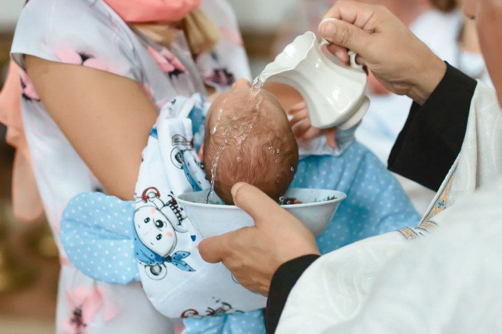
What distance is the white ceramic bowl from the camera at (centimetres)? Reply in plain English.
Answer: Roughly 93.0 cm from the viewpoint.
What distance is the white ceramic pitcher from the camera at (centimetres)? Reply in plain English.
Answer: It's about 104.4 cm away.
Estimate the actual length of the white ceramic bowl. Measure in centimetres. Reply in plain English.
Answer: 16.5 cm, roughly.
